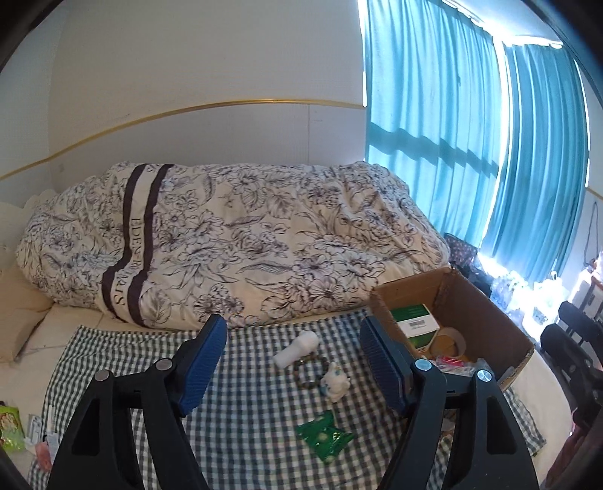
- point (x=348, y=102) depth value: 103 cm.
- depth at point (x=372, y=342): 10 cm.
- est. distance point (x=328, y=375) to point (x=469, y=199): 202 cm.
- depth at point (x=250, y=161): 111 cm.
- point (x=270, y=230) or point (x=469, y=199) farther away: Point (x=469, y=199).
